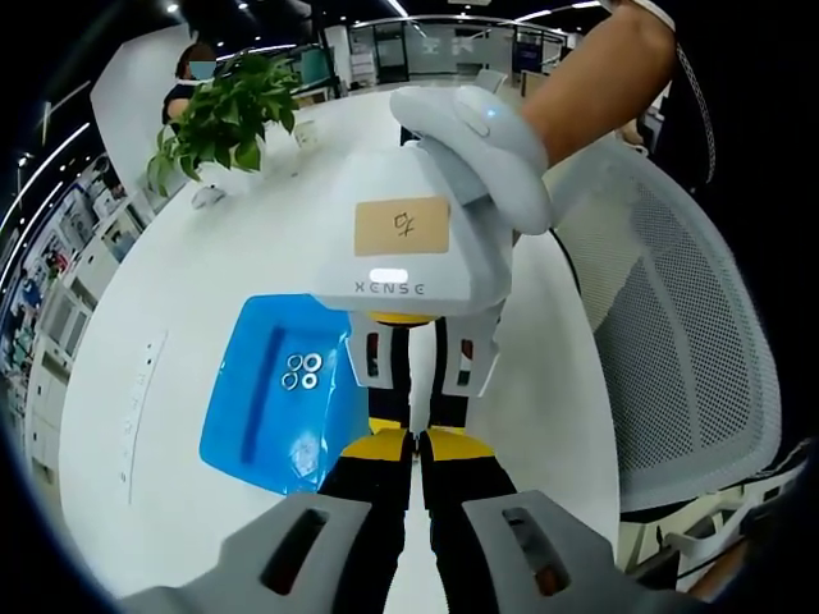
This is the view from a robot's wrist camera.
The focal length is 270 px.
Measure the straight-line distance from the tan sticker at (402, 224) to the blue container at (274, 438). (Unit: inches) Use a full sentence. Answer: Taking depth into account, the tan sticker at (402, 224) and the blue container at (274, 438) are 9.0 inches apart.
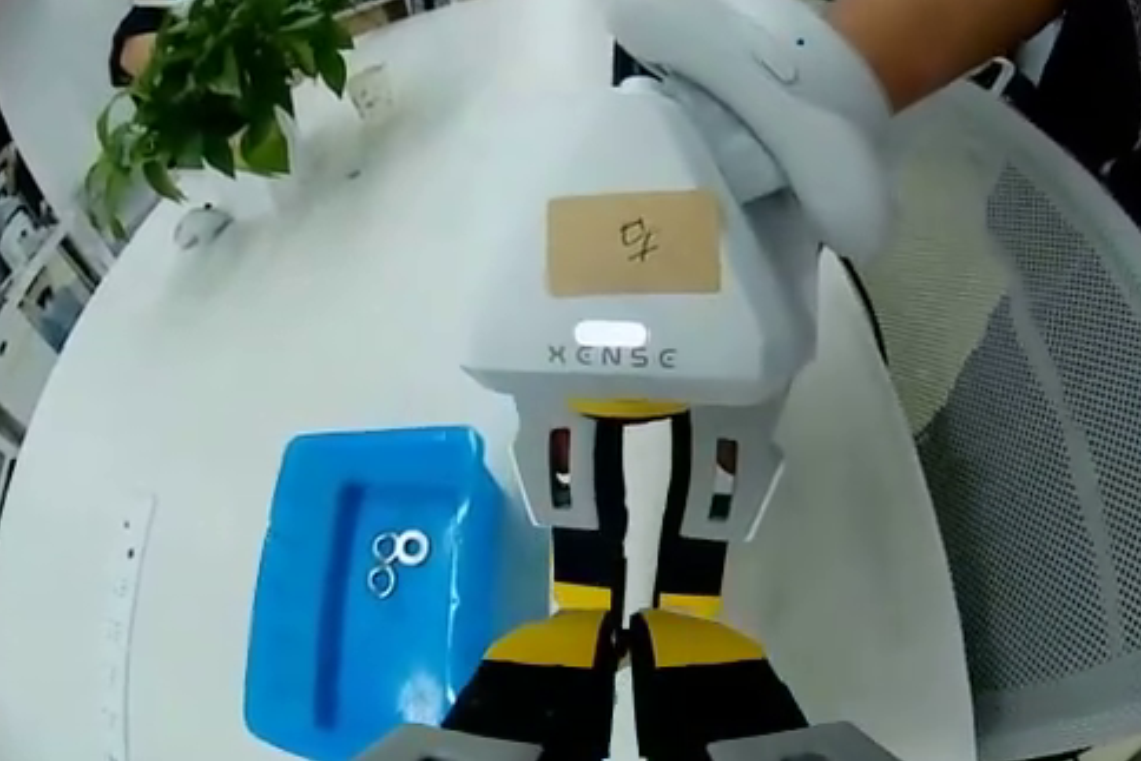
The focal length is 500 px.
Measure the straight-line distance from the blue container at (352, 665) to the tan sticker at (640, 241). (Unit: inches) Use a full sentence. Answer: Taking depth into account, the blue container at (352, 665) and the tan sticker at (640, 241) are 10.4 inches apart.
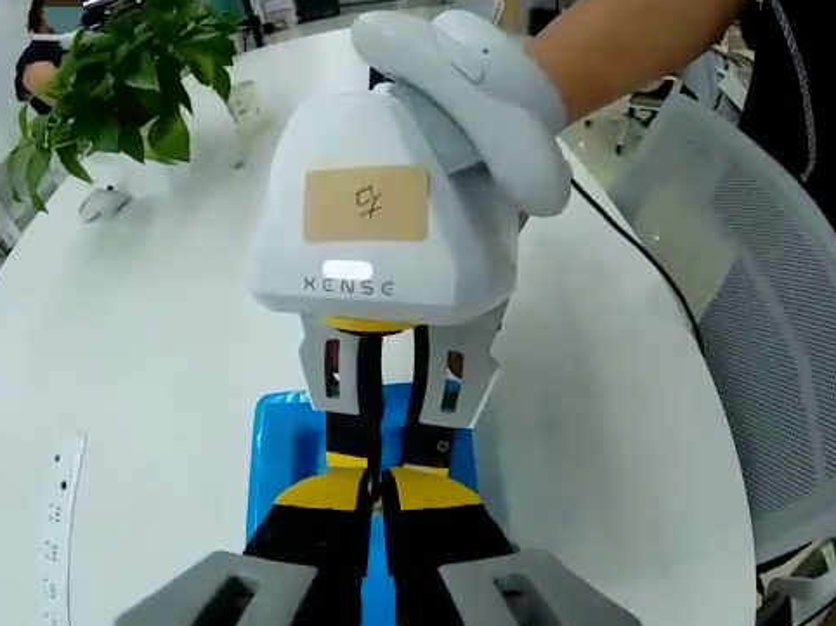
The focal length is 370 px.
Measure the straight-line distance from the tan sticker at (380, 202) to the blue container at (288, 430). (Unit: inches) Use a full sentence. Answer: Taking depth into account, the tan sticker at (380, 202) and the blue container at (288, 430) are 7.7 inches apart.
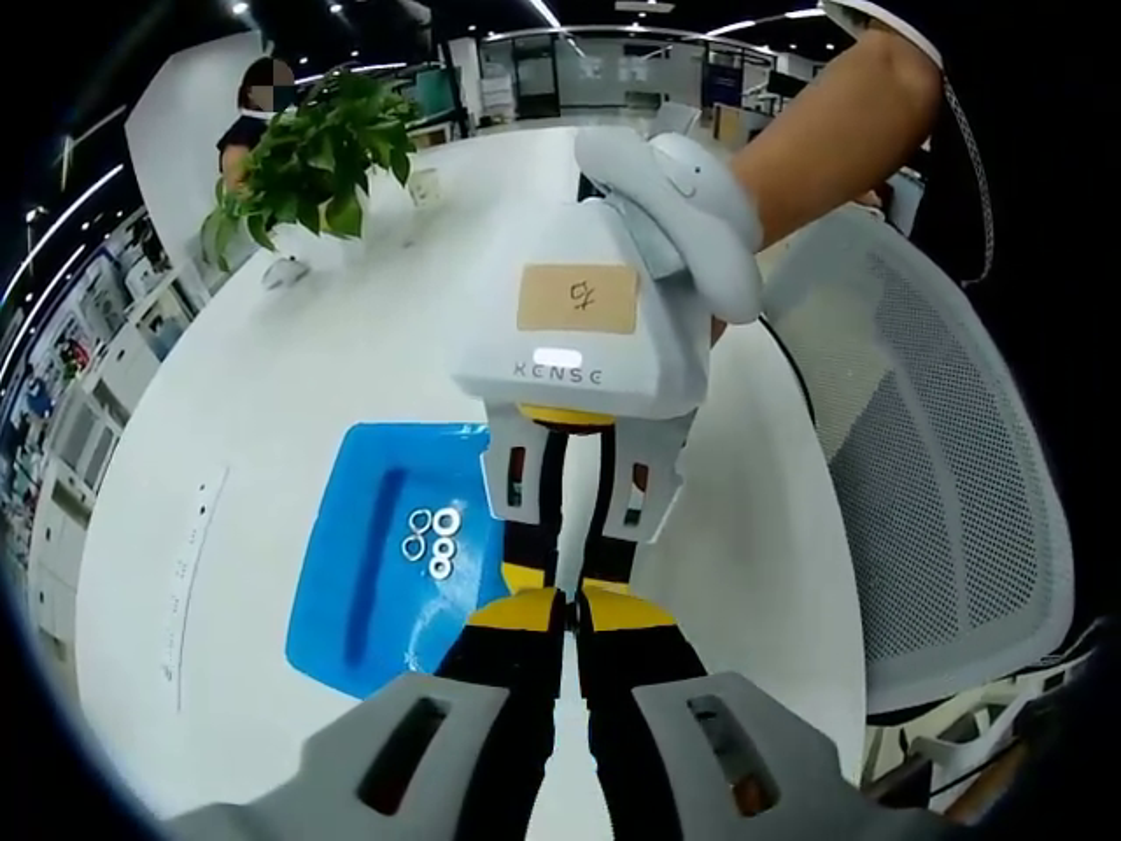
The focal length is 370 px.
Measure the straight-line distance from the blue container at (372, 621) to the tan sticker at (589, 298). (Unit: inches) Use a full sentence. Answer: Taking depth into account, the blue container at (372, 621) and the tan sticker at (589, 298) are 9.3 inches apart.
